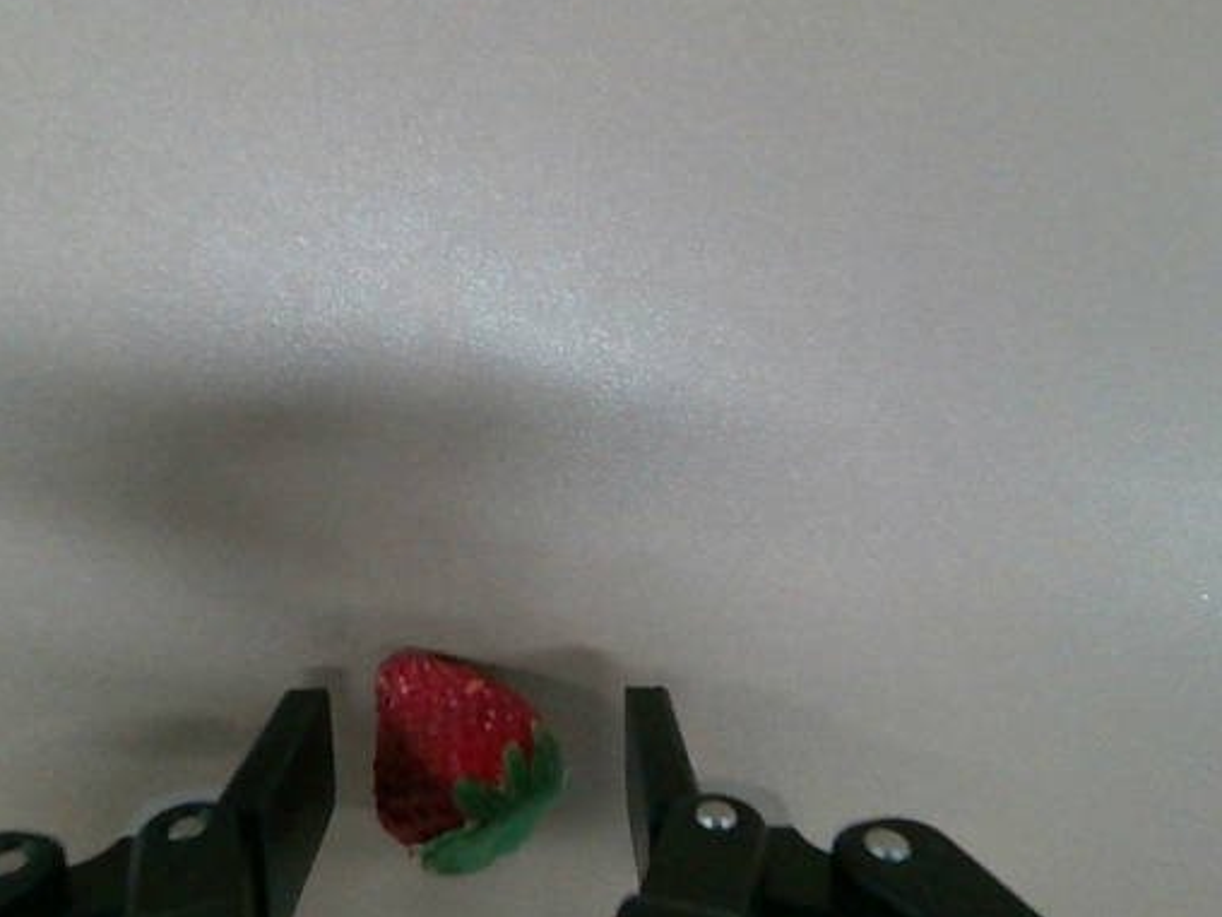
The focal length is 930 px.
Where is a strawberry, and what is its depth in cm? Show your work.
Pixel: (467, 759)
Edges: (470, 667), (470, 872)
Span in the image = 872 - 667 = 205 px
True span ≈ 3.3 cm
Distance from the camera = focal length · true span / span in the image = 930 · 3.3 / 205 = 15.0 cm
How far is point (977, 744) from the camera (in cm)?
19.4
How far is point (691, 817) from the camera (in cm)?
11.4
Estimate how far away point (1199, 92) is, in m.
0.20
